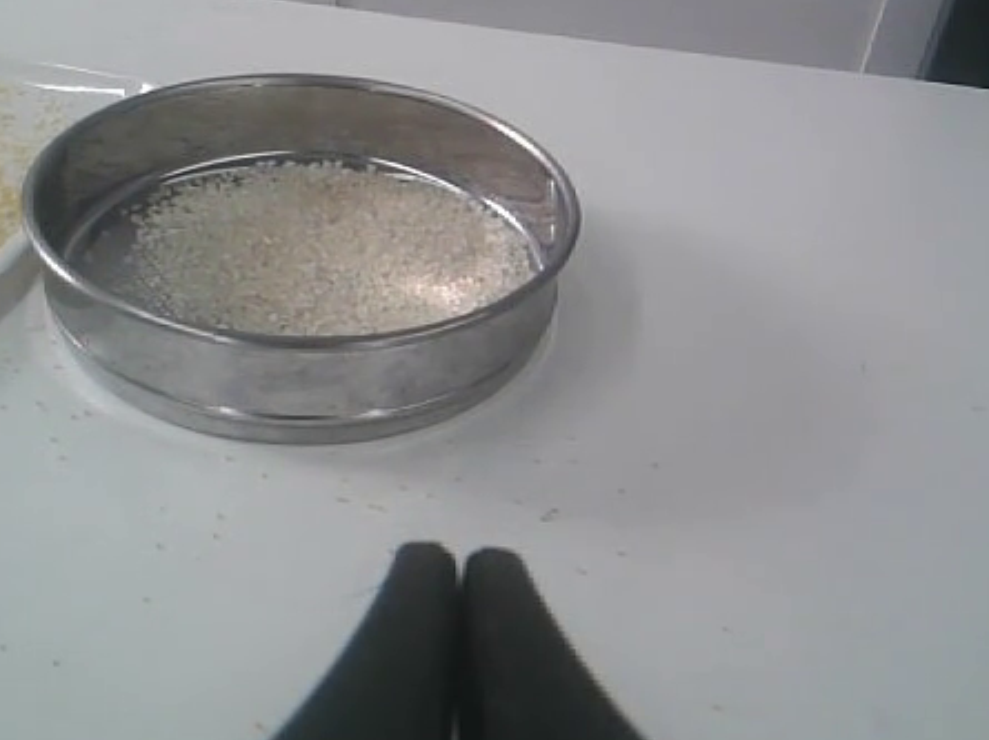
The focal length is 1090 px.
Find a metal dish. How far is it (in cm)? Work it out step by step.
Position in the image: (263, 387)
Edge pixels: (43, 258), (565, 258)
Apparent size = 565 - 43 = 522 px
Real size ~ 17.9 cm
Depth = focal length * real size / apparent size = 1090 * 17.9 / 522 = 37.4 cm
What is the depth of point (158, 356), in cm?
35.1
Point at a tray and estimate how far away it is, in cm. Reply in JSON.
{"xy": [45, 98], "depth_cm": 55.3}
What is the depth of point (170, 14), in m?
0.668
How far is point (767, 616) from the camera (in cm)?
32.9
